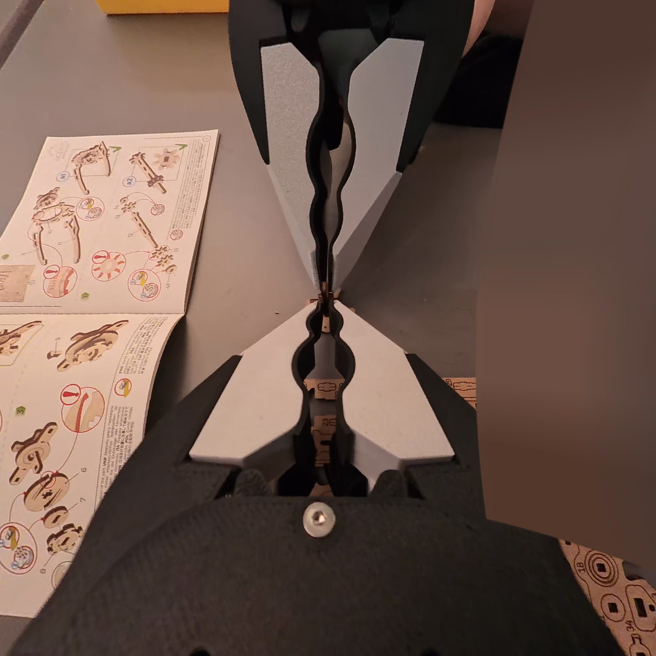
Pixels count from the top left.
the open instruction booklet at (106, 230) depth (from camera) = 19 cm
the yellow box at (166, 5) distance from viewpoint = 26 cm
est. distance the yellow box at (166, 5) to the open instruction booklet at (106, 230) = 25 cm
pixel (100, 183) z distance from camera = 21 cm
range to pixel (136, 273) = 18 cm
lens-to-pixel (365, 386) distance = 8 cm
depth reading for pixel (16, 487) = 13 cm
